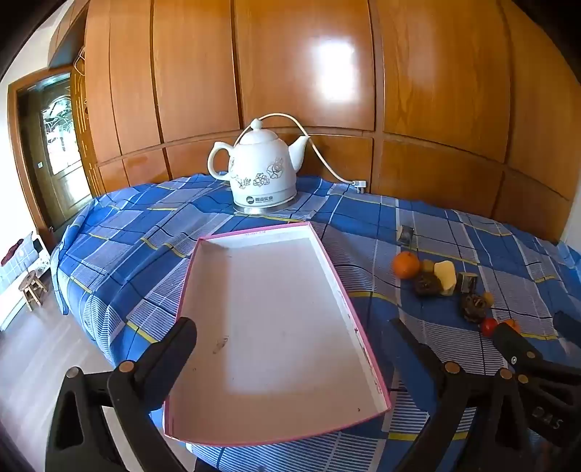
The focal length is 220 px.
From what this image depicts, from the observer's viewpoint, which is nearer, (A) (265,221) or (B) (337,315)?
(B) (337,315)

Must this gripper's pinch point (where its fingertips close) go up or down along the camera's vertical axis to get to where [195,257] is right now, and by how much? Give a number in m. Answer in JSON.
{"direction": "up", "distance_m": 0.028}

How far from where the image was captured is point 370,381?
169 millimetres

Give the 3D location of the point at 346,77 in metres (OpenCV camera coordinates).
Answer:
(0.140, -0.421, 0.399)

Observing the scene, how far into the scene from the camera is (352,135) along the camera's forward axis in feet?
1.62

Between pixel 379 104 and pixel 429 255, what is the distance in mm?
373

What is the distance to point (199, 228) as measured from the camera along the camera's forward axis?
0.43 meters

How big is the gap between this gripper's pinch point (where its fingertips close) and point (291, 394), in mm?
103

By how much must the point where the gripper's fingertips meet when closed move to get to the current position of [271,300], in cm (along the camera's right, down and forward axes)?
(-2.1, 2.3, 13.9)

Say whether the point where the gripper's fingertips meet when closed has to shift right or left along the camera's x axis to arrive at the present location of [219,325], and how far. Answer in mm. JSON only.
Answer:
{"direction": "left", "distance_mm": 81}

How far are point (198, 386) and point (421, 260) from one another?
0.36m

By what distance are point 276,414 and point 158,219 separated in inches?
20.60

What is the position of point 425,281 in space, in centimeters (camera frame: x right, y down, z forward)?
(18.1, 3.8, 25.5)

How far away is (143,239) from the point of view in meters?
0.39

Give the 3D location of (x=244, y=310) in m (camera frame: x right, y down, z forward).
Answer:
(-0.053, 0.069, 0.259)

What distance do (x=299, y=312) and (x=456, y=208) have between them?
1.763 feet

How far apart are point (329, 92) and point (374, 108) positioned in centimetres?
11.7

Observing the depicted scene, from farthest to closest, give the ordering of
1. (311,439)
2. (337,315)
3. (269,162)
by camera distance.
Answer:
(269,162) → (337,315) → (311,439)

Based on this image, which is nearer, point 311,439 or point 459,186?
point 311,439

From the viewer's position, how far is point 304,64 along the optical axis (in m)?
0.41

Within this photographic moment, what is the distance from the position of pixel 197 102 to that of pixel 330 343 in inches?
29.66

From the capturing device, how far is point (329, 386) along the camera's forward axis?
177mm

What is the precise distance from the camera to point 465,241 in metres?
0.35

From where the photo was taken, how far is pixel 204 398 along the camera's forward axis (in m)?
0.17

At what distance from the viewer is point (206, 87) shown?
0.52m

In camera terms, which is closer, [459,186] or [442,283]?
[442,283]

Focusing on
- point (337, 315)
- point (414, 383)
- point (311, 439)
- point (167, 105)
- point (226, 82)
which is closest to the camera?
point (414, 383)
